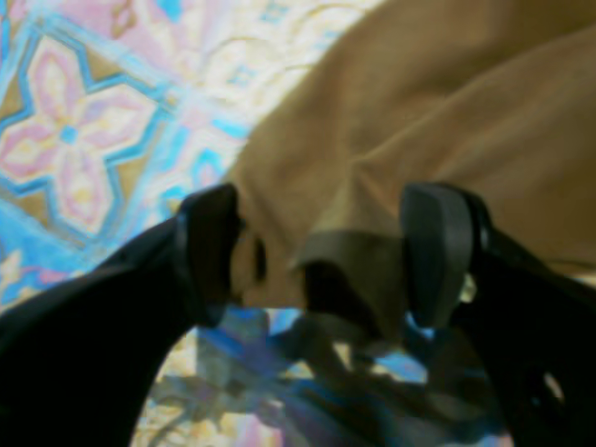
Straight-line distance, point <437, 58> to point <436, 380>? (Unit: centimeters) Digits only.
11.6
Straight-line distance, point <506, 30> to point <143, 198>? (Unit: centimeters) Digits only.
16.0
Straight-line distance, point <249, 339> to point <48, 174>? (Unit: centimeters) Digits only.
12.2
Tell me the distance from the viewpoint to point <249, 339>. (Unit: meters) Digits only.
0.148
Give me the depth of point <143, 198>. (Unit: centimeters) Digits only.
16.0
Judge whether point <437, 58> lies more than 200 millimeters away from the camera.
No
